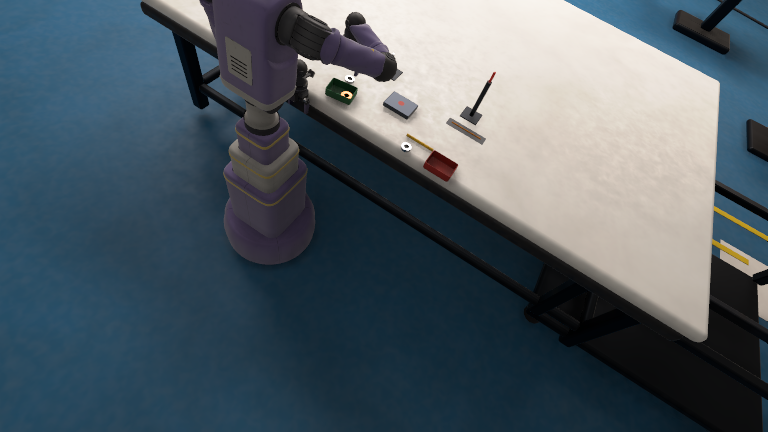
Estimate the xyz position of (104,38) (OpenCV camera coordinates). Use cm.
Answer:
(-179.4, -113.9, 237.1)

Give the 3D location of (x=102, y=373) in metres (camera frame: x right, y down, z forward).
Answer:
(-1.119, 0.626, 1.468)

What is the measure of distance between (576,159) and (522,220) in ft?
1.561

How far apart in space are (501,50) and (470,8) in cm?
36.1

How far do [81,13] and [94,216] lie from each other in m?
1.613

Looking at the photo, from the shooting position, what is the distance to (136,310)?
1.608 meters

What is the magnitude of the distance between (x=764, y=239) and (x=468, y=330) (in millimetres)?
2523

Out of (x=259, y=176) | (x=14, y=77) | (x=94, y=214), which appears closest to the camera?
(x=259, y=176)

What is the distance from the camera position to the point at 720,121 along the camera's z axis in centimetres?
342.4

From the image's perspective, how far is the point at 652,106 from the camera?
6.341 ft

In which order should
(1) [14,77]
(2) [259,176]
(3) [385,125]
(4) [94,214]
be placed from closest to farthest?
(2) [259,176], (3) [385,125], (4) [94,214], (1) [14,77]

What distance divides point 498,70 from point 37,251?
228.4 centimetres

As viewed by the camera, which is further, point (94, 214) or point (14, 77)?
point (14, 77)

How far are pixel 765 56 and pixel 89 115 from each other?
265.18 inches

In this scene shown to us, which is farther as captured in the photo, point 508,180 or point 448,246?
point 448,246

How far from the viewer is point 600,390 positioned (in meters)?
1.860

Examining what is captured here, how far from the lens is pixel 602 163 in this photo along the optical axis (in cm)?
161.3

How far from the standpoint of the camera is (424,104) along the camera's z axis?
1568mm

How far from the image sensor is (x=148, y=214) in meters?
1.839

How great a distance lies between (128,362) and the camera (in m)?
1.505

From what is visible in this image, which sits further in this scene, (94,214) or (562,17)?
(562,17)

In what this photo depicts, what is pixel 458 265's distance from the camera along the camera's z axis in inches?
81.04

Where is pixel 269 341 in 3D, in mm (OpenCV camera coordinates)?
(-513, 562, 1656)
